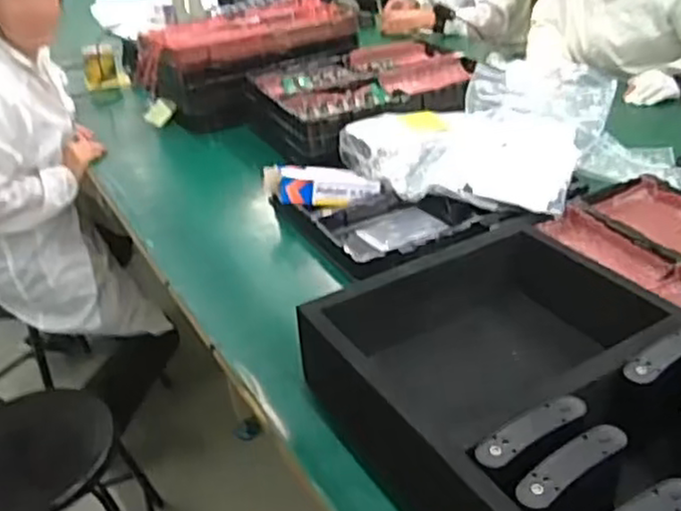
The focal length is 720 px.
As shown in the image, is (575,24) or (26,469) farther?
(575,24)

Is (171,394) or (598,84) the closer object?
(598,84)

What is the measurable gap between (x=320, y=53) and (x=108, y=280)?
0.813 metres

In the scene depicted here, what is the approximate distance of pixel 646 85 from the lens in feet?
5.926

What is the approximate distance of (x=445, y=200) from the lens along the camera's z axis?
1321 millimetres

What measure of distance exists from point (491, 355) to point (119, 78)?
181.1 centimetres

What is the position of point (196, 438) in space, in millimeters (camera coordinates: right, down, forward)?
(-411, 521, 2038)

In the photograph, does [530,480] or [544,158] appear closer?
[530,480]

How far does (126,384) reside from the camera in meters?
1.764

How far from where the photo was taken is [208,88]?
1737mm

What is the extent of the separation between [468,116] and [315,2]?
33.57 inches

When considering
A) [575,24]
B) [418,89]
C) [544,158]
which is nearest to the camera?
[544,158]

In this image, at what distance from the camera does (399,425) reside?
71.5 centimetres

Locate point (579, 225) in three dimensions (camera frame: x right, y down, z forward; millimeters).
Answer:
(413, -52, 1235)

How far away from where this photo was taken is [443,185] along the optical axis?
1301 millimetres

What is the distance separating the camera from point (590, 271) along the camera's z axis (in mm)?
922

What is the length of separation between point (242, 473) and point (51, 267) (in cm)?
72.3

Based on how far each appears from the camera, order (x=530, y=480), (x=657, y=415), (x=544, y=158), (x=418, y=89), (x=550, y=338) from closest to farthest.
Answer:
(x=530, y=480)
(x=657, y=415)
(x=550, y=338)
(x=544, y=158)
(x=418, y=89)

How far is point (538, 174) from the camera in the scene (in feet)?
4.209

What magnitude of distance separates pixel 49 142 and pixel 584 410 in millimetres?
1329

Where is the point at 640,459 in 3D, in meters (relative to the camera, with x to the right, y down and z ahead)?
(0.287, 0.195, 0.684)

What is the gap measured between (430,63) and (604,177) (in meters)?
0.589

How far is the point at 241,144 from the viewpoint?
5.730 ft
